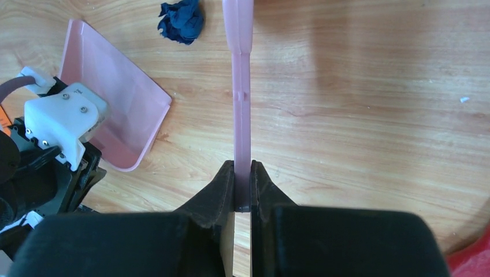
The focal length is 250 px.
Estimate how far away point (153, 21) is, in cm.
21.8
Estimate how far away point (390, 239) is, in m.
0.03
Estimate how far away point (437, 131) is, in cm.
15.1
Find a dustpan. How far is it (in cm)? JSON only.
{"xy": [96, 66], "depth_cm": 28.6}
